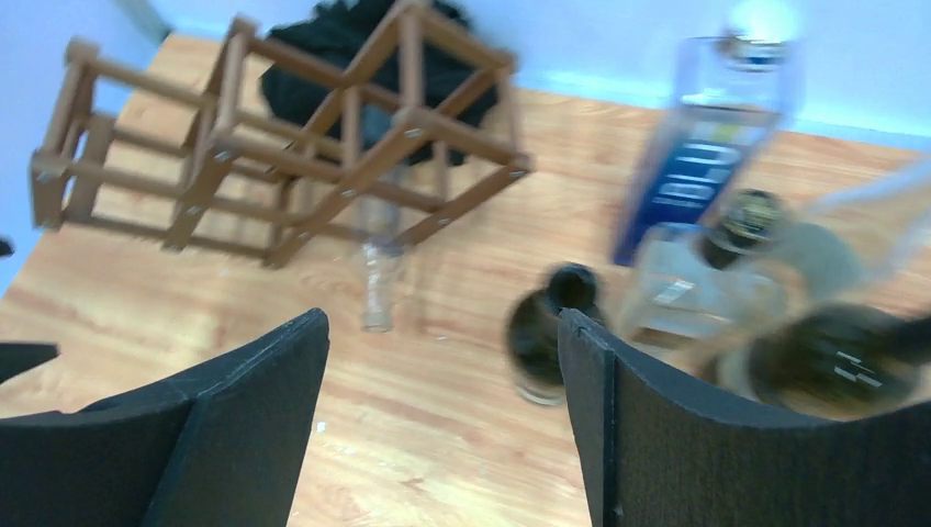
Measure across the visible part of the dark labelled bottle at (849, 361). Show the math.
Actual size ≈ 10.9 cm
Endpoints: (750, 345), (920, 374)
Size in the image = sqrt((920 - 750)^2 + (374 - 345)^2) = 172 px
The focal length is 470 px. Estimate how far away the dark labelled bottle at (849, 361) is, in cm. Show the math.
Distance from the camera = focal length * actual size / size in the image = 470 * 10.9 / 172 = 29.8 cm
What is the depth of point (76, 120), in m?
0.392
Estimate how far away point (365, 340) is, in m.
0.530
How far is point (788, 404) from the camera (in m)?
0.324
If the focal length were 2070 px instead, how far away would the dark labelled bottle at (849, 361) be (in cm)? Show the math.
Distance from the camera = focal length * actual size / size in the image = 2070 * 10.9 / 172 = 131.2 cm
